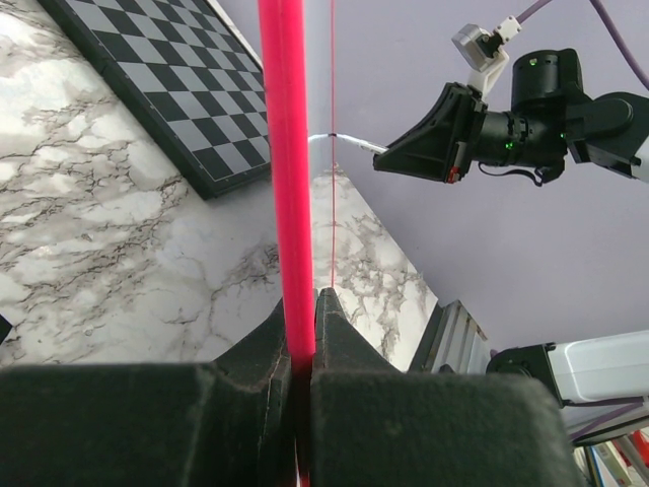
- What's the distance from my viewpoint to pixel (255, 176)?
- Around 43.3 centimeters.
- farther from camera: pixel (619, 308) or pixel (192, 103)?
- Pixel (619, 308).
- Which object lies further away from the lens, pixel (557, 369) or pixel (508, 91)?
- Pixel (508, 91).
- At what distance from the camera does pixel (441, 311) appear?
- Around 68.3 centimeters.
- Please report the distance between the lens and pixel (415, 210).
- Around 72.3 centimeters.
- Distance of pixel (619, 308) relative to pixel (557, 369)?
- Around 35.6 centimeters.
